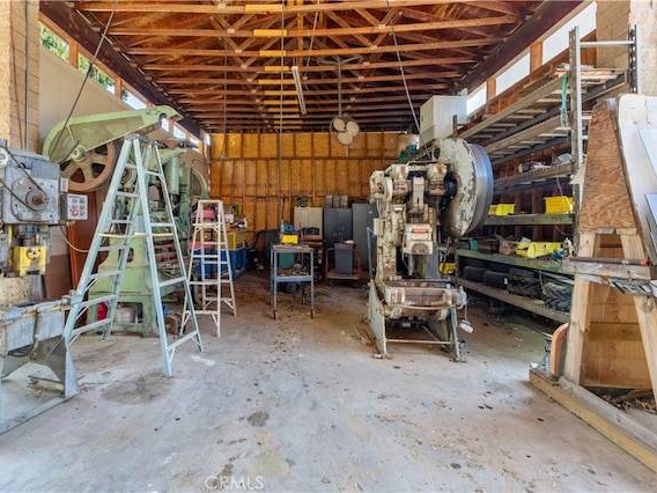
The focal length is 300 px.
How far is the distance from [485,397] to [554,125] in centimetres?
279

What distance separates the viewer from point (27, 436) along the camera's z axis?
188 centimetres

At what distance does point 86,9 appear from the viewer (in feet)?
15.2

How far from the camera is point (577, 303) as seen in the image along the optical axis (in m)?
2.20

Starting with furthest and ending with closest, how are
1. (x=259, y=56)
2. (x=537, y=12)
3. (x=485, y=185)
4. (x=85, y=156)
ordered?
1. (x=259, y=56)
2. (x=537, y=12)
3. (x=85, y=156)
4. (x=485, y=185)

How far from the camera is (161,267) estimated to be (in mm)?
3957

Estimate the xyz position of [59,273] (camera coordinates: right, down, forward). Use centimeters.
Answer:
(-365, 37, 409)

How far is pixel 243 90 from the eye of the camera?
743 cm

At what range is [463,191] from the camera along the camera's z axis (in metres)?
2.98

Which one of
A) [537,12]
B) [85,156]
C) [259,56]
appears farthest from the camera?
[259,56]

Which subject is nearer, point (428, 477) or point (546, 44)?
point (428, 477)

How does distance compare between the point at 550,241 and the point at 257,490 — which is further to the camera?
the point at 550,241

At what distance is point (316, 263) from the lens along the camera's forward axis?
26.7 ft

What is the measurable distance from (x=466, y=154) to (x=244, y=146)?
28.3 ft

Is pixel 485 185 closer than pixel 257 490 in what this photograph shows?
No

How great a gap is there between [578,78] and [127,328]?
5.46m

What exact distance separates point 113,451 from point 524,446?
96.0 inches

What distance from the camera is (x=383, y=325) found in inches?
126

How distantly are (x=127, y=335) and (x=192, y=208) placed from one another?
272 centimetres

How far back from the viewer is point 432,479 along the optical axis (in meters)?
1.57

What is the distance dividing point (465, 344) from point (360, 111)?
24.3 feet

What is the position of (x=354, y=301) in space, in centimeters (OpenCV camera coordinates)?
(49, 103, 563)

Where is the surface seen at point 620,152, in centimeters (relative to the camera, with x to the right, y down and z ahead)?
(185, -60, 189)
